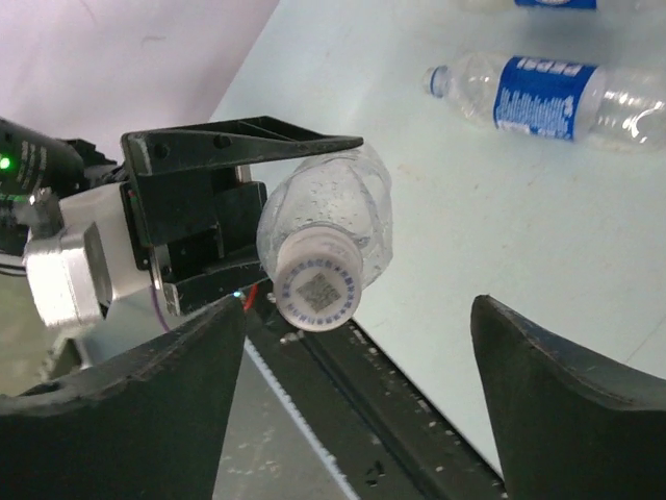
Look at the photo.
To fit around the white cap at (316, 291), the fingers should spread 2.8 centimetres.
